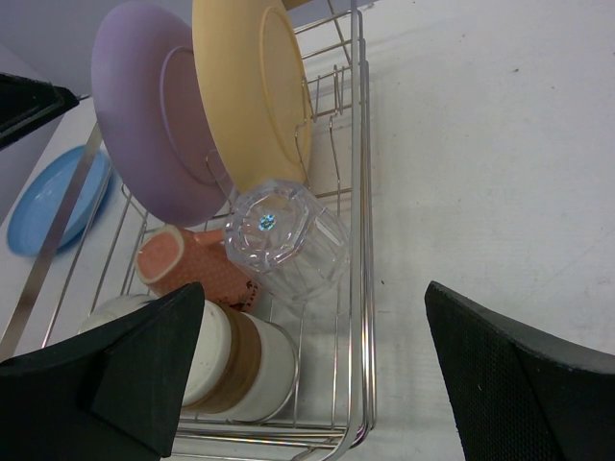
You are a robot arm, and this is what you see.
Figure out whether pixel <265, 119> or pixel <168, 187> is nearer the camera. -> Pixel <265, 119> is closest.
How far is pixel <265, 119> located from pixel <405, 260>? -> Somewhere around 15.8 cm.
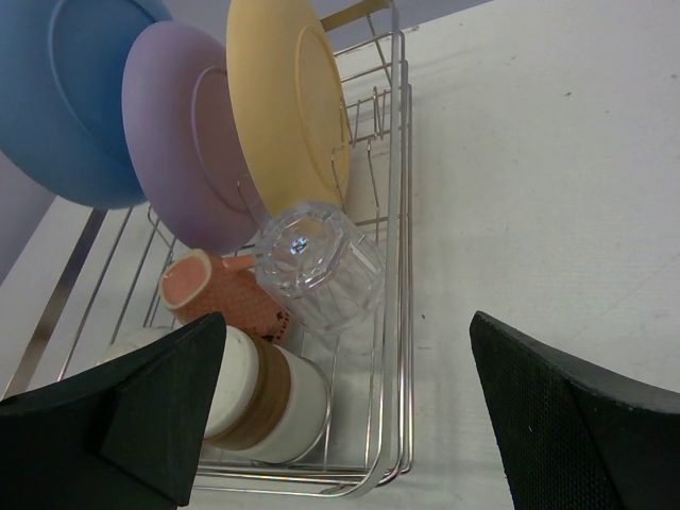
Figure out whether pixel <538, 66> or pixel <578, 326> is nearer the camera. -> Pixel <578, 326> is closest.
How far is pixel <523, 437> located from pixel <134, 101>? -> Somewhere around 29.3 cm.
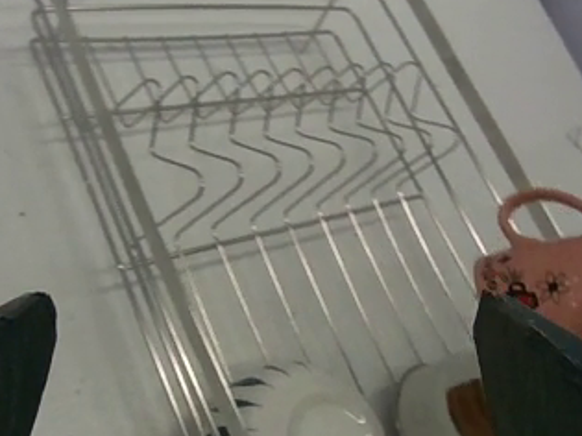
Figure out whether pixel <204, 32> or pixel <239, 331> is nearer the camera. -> Pixel <239, 331> is closest.
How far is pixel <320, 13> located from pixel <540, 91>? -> Somewhere around 30.8 cm.
